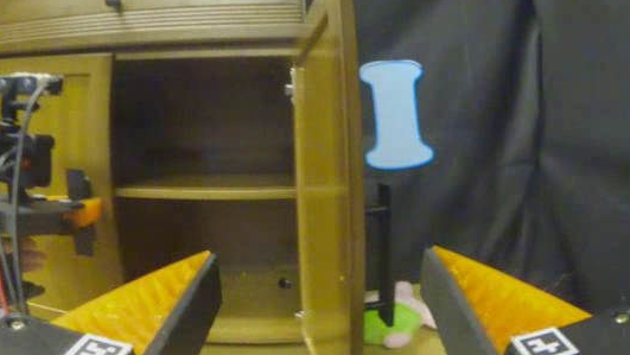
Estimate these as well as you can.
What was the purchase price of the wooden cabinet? The price of the cabinet cannot be determined from the photo.
Find the depth of the point at (132, 76). (Unit: inches) A rough figure will do. Just the number. 23
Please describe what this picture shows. The picture shows a gripper with orange and black fingers facing a wooden cabinet with an open door, beside a dark curtain bearing a light blue shape, with part of another device visible at the left.
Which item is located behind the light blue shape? A dark curtain.
